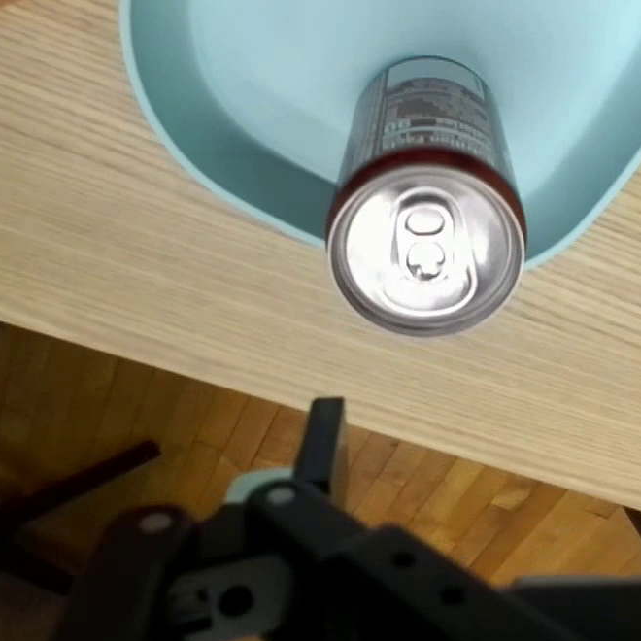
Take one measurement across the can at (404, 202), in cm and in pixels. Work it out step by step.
Actual span ~ 4.9 cm
Endpoints: (328, 221), (513, 176)
Apparent span = sqrt((513 - 328)**2 + (221 - 176)**2) = 190 px
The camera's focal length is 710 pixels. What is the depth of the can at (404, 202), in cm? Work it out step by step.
Distance = focal length * actual span / apparent span = 710 * 4.9 / 190 = 18.3 cm
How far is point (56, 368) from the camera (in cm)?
128.6
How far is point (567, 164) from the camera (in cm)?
28.4
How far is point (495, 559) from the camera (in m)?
1.510
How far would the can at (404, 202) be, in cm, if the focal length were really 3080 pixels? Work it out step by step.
Distance = focal length * actual span / apparent span = 3080 * 4.9 / 190 = 79.4 cm
